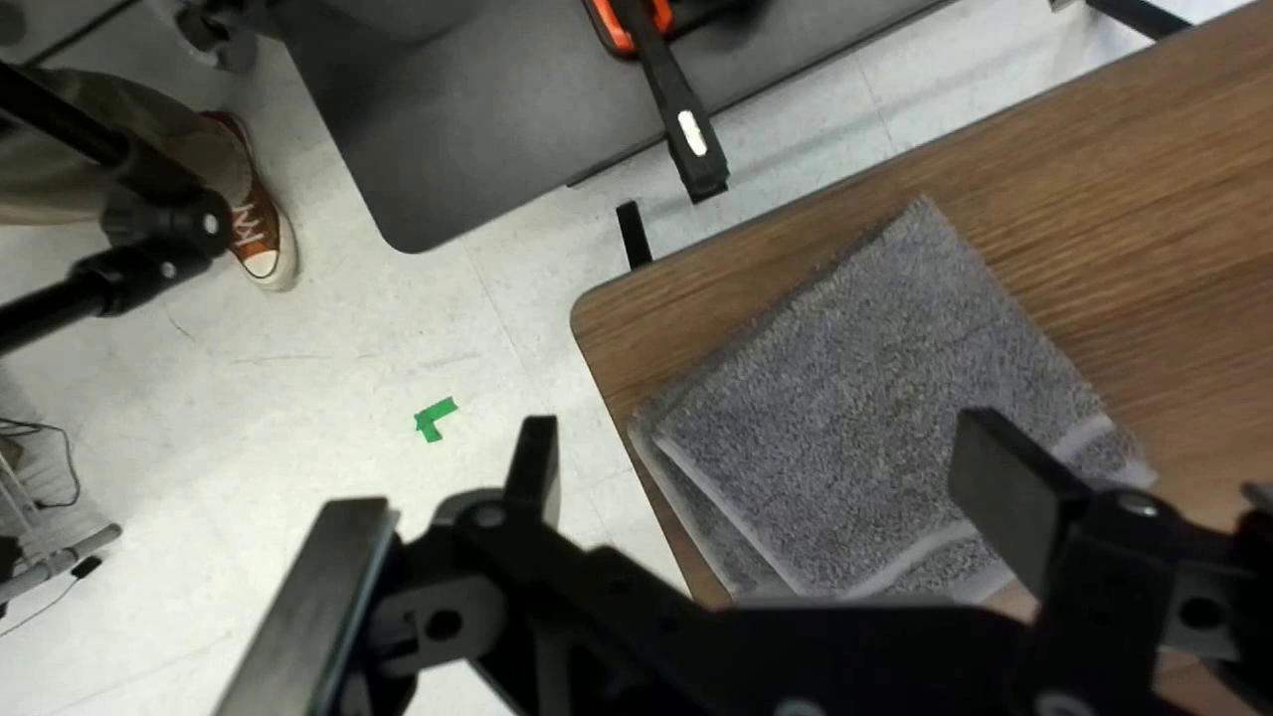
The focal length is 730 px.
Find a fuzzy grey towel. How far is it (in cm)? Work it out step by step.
Position in the image: (802, 429)
Opposite edges: (738, 569), (1040, 331)
Size in the image = sqrt((1040 - 738)**2 + (569 - 331)**2) = 385 px
Actual size ~ 18.6 cm
Depth = focal length * actual size / size in the image = 730 * 18.6 / 385 = 35.3 cm
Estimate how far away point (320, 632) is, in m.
0.09
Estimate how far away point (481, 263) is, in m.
1.12
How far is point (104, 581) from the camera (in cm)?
132.7
